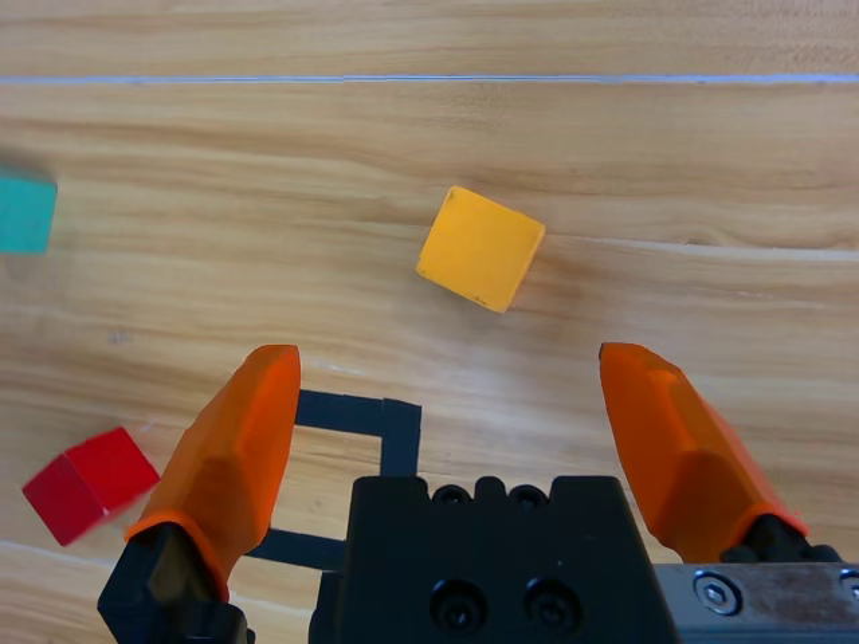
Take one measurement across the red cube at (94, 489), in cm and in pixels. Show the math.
True size ≈ 4.2 cm
Edges: (68, 449), (112, 516)
Size in pixels = sqrt((112 - 68)^2 + (516 - 449)^2) = 80 px
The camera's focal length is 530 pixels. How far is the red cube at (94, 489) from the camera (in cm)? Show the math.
Depth = focal length * true size / size in pixels = 530 * 4.2 / 80 = 27.8 cm
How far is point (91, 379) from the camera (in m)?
0.307
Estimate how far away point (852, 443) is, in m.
0.222
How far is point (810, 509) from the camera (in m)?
0.230
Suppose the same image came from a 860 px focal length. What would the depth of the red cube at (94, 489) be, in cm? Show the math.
Depth = focal length * true size / size in pixels = 860 * 4.2 / 80 = 45.1 cm
